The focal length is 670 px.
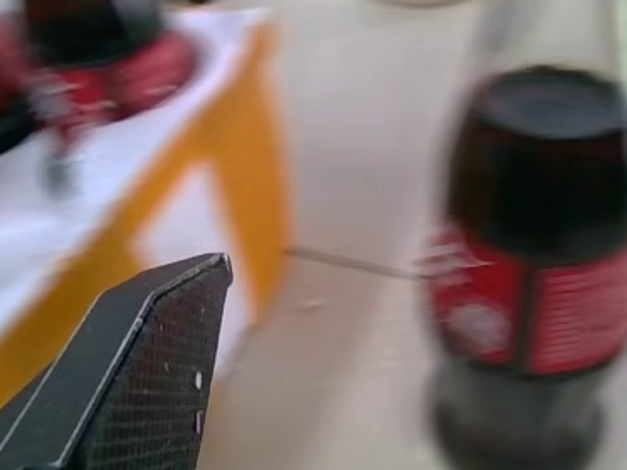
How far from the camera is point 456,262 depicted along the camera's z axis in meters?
0.156

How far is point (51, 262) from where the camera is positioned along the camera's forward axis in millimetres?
156

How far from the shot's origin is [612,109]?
13.0 cm

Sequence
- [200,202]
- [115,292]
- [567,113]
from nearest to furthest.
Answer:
[115,292]
[567,113]
[200,202]

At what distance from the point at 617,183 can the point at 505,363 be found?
0.173ft

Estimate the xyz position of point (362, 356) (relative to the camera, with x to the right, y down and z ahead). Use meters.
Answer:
(0.019, 0.046, 0.247)

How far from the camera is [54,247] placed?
16.2 centimetres

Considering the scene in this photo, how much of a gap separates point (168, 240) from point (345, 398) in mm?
90

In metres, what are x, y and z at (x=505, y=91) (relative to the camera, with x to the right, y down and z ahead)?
(0.041, -0.030, 0.138)

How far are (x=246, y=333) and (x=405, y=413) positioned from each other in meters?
0.068

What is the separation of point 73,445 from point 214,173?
0.155 metres

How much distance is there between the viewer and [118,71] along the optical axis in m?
0.201

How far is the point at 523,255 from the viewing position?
143 millimetres

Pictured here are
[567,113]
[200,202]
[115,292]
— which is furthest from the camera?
[200,202]

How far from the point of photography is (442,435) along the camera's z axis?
217mm

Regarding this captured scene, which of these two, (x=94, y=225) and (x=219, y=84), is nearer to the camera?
(x=94, y=225)

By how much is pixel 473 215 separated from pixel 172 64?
11.2 cm

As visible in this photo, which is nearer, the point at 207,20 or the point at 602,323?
the point at 602,323

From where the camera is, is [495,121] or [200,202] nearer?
[495,121]

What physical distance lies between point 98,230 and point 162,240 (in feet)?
0.089

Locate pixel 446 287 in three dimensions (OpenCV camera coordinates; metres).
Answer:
(0.033, 0.013, 0.162)

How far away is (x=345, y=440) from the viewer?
0.736ft

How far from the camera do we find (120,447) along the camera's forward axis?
65 millimetres
